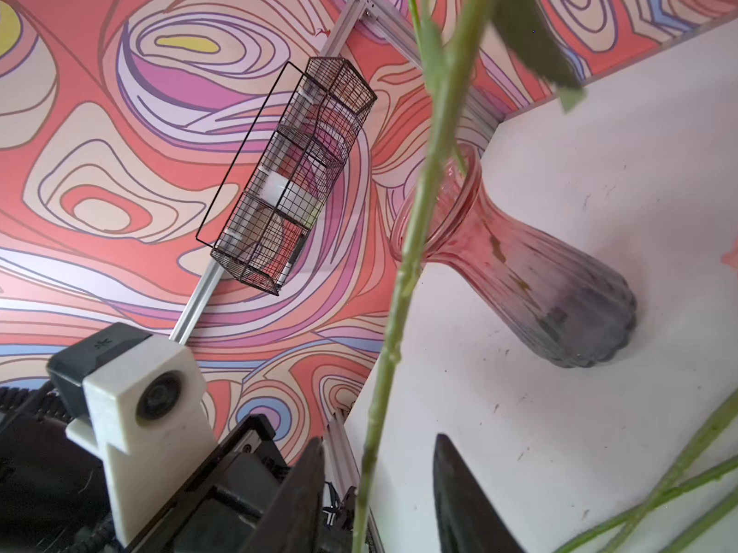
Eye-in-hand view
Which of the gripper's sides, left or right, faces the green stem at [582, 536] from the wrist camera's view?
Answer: Right
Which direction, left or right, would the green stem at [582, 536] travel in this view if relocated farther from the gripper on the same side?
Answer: Right
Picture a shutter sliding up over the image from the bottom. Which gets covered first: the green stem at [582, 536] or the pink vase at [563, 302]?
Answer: The green stem
